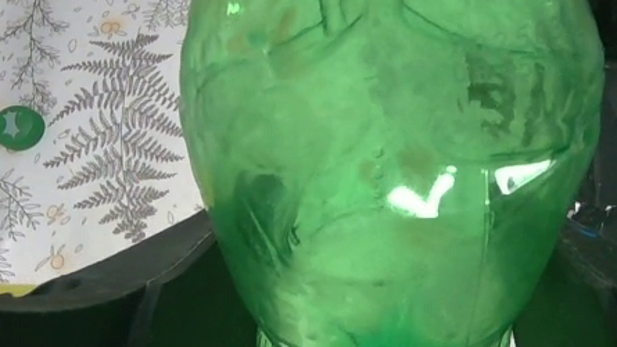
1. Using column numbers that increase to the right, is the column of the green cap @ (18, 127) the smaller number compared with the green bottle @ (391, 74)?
Yes.
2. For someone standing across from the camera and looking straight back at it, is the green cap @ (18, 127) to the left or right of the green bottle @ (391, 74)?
Right.
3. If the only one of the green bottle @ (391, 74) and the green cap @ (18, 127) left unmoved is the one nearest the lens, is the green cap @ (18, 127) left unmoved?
No.
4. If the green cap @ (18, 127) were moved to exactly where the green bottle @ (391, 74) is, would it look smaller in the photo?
No.
